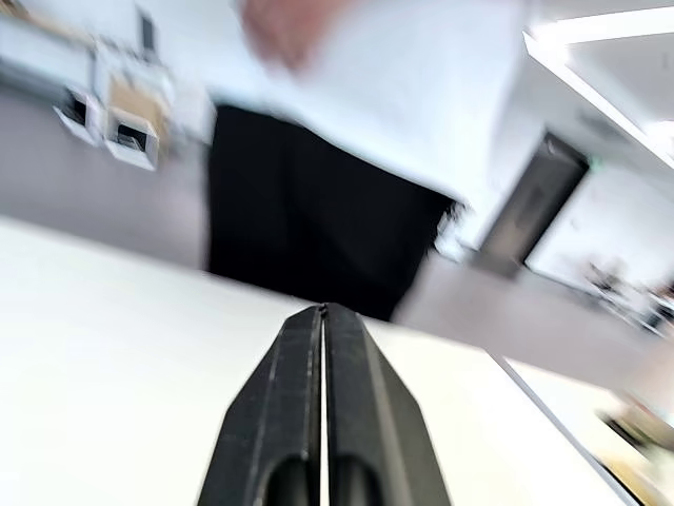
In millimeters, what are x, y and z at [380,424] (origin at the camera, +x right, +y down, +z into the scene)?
(8, 26, 55)

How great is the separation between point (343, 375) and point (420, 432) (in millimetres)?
17

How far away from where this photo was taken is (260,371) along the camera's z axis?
68mm

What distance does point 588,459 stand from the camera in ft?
1.29

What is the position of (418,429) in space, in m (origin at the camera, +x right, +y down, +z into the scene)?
(0.015, 0.028, 0.058)

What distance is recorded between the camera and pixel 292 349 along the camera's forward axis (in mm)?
72

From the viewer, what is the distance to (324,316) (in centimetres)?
8.6

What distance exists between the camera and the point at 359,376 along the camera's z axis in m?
0.06

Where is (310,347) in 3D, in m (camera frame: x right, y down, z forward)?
(-0.006, 0.017, 0.073)

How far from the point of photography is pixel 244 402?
2.40 inches

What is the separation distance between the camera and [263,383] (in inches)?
2.54

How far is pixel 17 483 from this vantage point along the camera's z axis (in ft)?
0.55

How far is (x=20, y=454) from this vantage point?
0.18 m
